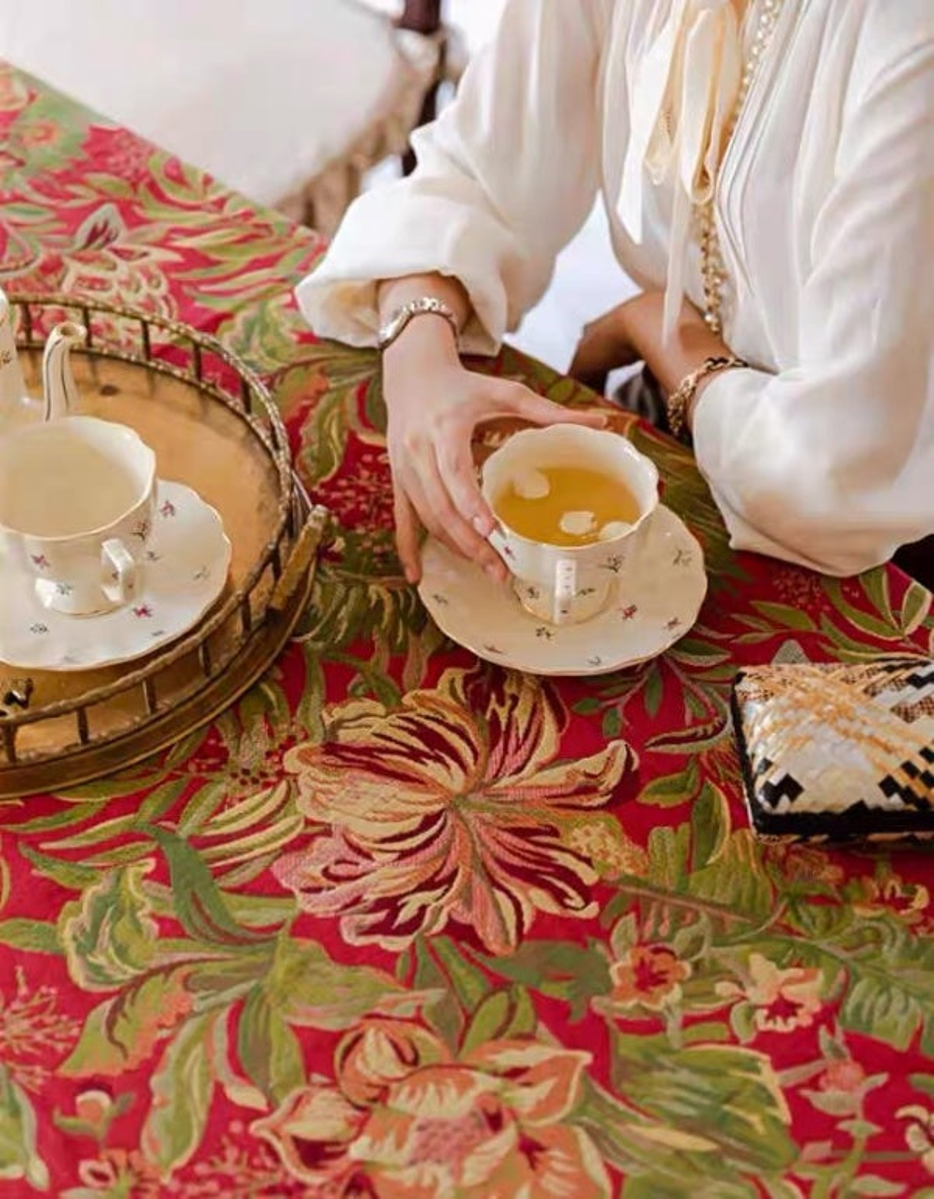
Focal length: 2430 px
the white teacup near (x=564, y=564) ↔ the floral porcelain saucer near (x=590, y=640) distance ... 0.2 ft.
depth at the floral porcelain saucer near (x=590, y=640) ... 4.1 ft.
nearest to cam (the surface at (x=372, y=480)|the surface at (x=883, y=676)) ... The surface at (x=883, y=676).
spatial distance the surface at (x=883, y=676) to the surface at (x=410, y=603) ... 0.9 ft.
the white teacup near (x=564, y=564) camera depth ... 4.0 ft.
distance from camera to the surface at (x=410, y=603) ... 4.3 ft.
